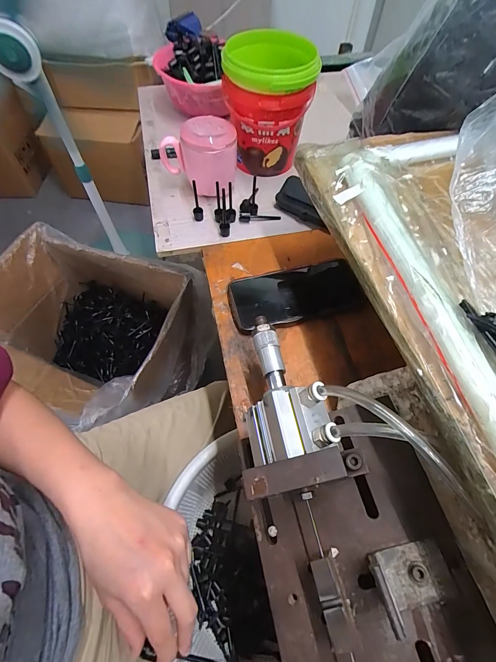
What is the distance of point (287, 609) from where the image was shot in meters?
0.241

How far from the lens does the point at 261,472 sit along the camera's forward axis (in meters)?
0.222

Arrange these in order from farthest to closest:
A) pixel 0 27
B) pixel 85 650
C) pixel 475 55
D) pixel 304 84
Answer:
pixel 0 27 > pixel 304 84 > pixel 85 650 > pixel 475 55

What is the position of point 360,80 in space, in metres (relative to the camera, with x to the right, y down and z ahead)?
(0.232, -0.515, 0.647)

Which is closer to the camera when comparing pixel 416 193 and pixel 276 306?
pixel 416 193

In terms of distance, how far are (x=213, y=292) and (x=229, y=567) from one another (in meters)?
0.413

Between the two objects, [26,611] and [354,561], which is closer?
[354,561]

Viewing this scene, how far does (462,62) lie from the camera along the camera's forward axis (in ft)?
1.043

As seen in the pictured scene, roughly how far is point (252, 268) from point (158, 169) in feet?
0.879

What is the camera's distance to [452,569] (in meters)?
0.224

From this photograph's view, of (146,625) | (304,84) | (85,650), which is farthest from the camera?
(304,84)

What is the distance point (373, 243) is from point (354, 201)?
0.050m

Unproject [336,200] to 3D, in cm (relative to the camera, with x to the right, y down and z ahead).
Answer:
(8.2, -12.0, 29.1)

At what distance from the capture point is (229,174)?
0.474 metres

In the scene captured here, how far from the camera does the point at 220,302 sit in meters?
0.406

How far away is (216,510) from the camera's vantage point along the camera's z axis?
53.5 centimetres

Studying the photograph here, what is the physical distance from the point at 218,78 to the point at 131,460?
64.7cm

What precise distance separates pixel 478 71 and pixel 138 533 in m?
0.530

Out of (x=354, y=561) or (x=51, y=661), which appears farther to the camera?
(x=51, y=661)

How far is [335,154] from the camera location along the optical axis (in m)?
0.320

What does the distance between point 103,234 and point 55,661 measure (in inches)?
64.37

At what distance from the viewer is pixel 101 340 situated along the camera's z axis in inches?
37.93

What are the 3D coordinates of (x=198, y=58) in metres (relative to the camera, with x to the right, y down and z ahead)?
(-0.086, -0.477, 0.554)
